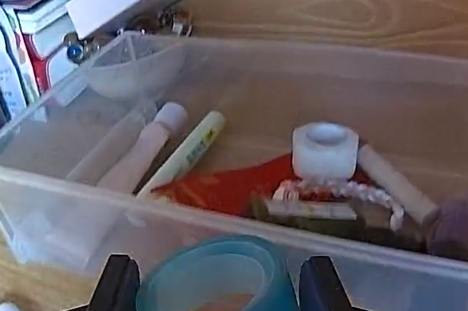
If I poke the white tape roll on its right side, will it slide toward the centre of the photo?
yes
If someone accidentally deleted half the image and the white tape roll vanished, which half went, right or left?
right
